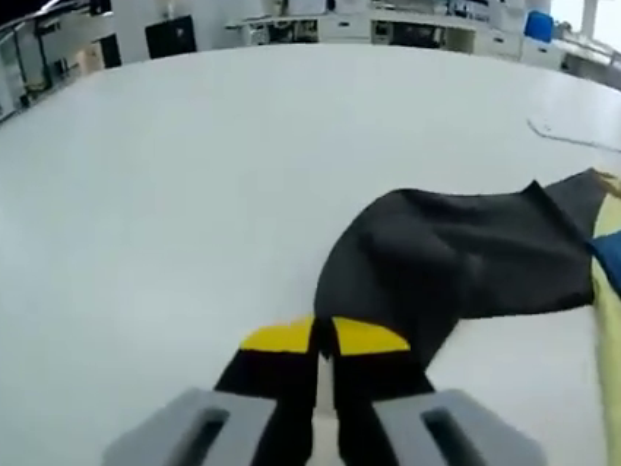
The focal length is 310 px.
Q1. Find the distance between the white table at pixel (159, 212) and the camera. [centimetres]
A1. About 28.2 cm.

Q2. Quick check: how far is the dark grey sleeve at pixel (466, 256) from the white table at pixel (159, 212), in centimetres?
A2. About 27.6 cm.

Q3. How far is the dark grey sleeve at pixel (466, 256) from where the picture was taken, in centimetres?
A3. About 20.3 cm.

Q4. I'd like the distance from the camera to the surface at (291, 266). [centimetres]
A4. About 22.8 cm.

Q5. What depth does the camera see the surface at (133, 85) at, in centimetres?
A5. About 71.0 cm.

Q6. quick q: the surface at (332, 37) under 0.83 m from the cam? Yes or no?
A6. No.

